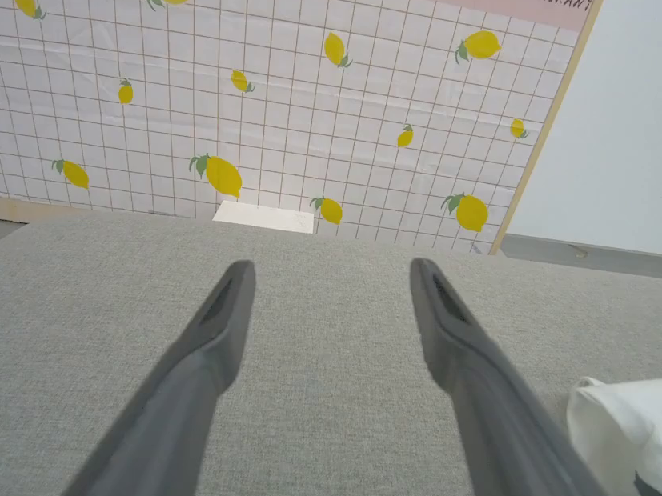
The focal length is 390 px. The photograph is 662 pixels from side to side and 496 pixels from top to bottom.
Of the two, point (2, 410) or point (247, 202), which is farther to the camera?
point (247, 202)

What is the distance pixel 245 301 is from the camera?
9.9 cm

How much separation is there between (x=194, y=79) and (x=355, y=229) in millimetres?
490

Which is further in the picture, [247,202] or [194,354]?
[247,202]

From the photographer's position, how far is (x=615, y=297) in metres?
0.411

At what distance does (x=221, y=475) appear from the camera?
0.638ft

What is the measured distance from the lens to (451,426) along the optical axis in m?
0.239

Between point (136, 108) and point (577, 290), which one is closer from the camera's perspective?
point (577, 290)

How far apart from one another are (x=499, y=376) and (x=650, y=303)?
1.465ft

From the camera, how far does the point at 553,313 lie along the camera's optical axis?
36.3 cm

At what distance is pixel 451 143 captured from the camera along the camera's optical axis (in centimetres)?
87.9

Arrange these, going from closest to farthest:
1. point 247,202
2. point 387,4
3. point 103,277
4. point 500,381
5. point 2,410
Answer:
point 500,381, point 2,410, point 103,277, point 387,4, point 247,202

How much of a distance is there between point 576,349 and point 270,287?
0.255 metres

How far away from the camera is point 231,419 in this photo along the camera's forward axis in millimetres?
222

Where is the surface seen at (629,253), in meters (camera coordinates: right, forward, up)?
(0.944, 1.259, -0.016)

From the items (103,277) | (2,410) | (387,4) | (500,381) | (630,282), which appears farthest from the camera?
(387,4)

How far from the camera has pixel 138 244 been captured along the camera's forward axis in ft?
1.218

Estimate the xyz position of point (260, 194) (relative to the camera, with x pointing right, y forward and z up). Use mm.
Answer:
(-169, 932, 130)

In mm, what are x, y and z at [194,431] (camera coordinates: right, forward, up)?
(-26, 73, -35)

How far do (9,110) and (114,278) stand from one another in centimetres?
78.8

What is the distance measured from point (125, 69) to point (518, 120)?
0.830m

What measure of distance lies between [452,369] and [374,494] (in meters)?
0.151

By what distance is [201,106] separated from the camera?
0.823 meters
